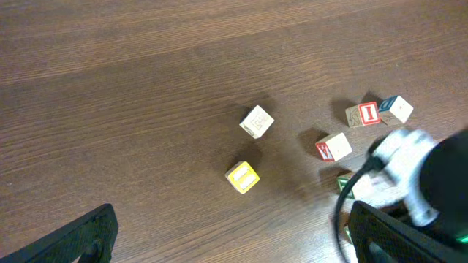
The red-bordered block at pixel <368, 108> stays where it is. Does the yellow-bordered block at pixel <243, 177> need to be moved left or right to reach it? Right.
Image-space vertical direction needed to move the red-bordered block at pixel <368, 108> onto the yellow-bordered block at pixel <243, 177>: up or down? Down.
